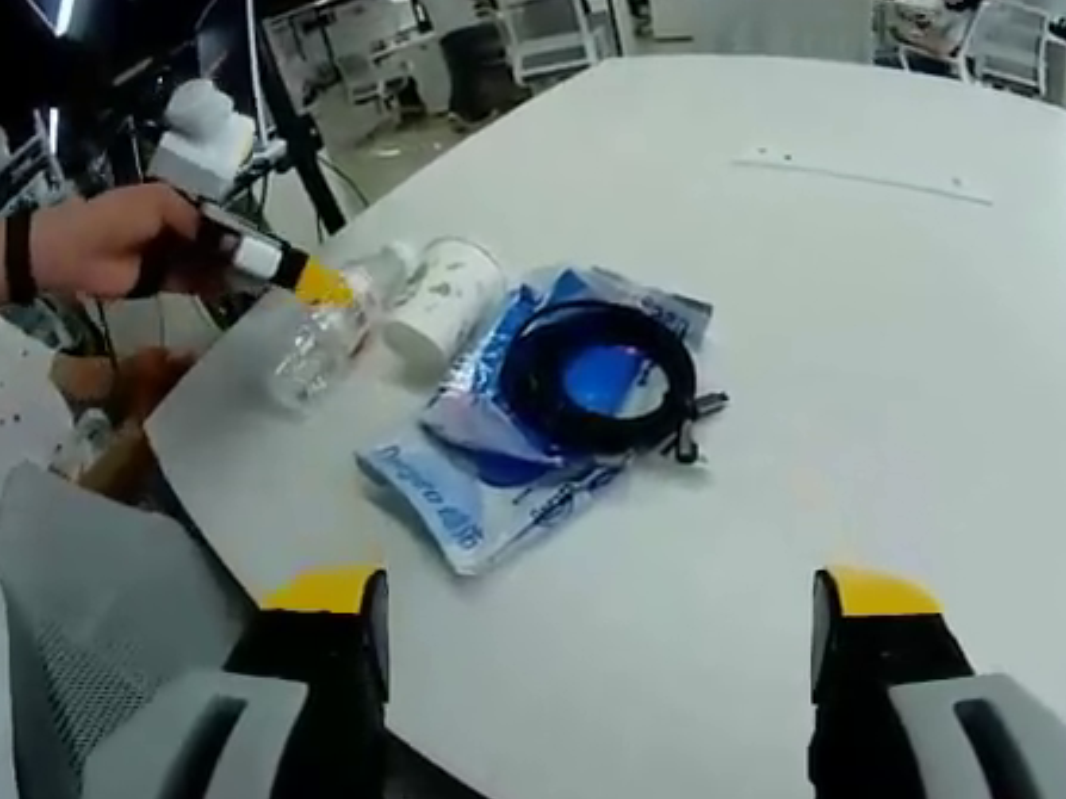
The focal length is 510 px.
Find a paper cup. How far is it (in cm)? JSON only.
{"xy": [459, 280], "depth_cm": 33.5}
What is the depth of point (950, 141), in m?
0.494
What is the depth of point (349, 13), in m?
3.585
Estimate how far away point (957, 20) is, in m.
1.405
